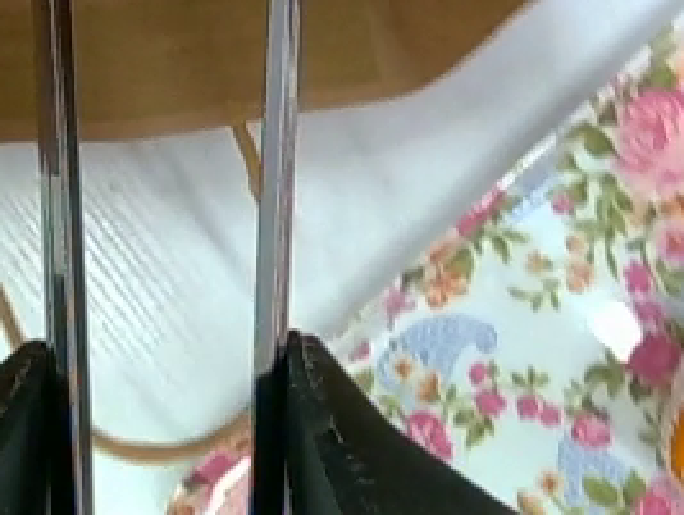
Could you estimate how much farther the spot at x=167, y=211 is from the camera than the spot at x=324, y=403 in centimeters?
I'd say 22.5 cm.
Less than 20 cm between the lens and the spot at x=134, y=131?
no
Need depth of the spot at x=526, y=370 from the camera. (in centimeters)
Roughly 33.1 cm.
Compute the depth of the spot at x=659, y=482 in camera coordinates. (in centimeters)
Somewhere near 32.8 cm.
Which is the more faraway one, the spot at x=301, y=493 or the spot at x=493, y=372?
the spot at x=493, y=372
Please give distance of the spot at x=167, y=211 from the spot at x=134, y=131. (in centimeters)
About 5.8 cm apart.
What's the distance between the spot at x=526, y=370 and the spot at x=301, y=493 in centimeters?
About 22.4 cm apart.
